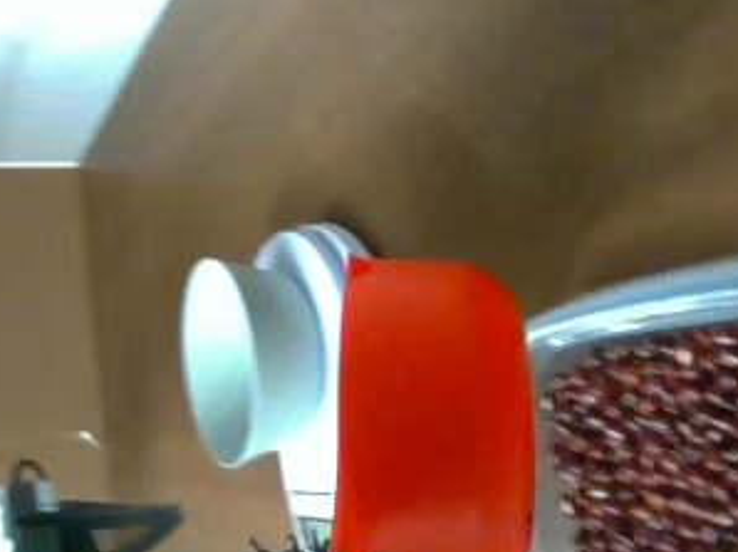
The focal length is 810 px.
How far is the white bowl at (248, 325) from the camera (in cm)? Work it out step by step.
Actual size ≈ 10.2 cm
Edges: (242, 266), (261, 453)
Apparent size = sqrt((261 - 242)^2 + (453 - 266)^2) = 188 px
Depth = focal length * actual size / apparent size = 810 * 10.2 / 188 = 43.9 cm
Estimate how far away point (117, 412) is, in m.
1.125
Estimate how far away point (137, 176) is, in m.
0.938
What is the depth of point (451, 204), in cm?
40.2
